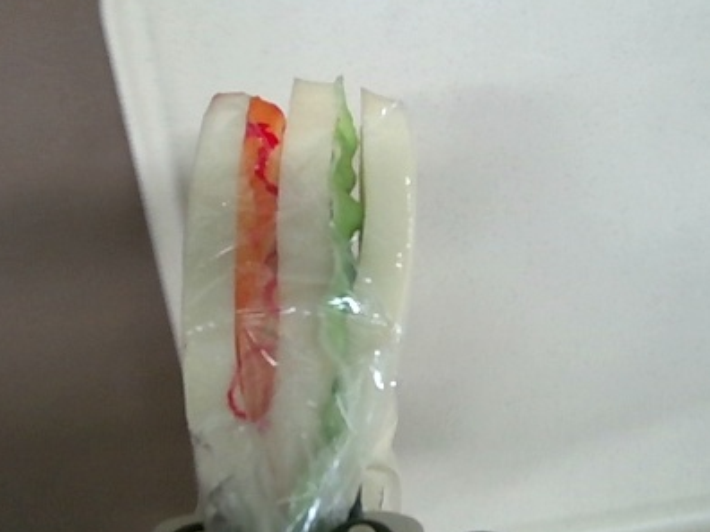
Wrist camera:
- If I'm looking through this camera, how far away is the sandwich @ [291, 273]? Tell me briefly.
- The camera depth at the sandwich @ [291, 273] is 14.0 centimeters.
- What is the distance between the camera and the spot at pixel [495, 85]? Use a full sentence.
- From the lens, the spot at pixel [495, 85] is about 24.1 centimeters away.
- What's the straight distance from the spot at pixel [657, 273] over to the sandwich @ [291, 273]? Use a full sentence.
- Between the spot at pixel [657, 273] and the sandwich @ [291, 273], the distance is 17.5 centimeters.
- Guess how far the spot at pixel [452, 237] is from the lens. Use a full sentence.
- The camera depth at the spot at pixel [452, 237] is 25.5 centimeters.
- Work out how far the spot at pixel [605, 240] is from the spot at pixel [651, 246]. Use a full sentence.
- The distance of the spot at pixel [605, 240] from the spot at pixel [651, 246] is about 1.8 centimeters.
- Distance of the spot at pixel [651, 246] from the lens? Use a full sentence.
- As far as I can tell, the spot at pixel [651, 246] is 25.6 centimeters from the camera.
